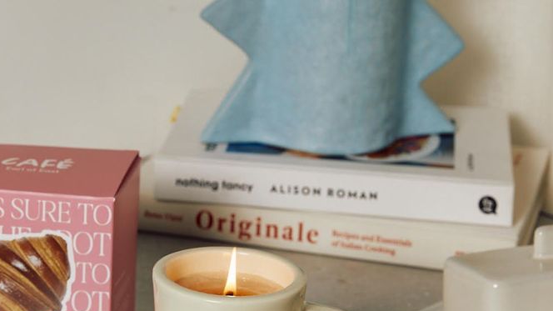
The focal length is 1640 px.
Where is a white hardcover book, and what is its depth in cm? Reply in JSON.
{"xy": [349, 227], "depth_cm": 112.7}
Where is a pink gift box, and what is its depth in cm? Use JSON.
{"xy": [32, 255], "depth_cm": 93.1}
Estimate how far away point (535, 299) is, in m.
0.940
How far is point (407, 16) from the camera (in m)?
1.156
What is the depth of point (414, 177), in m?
1.109
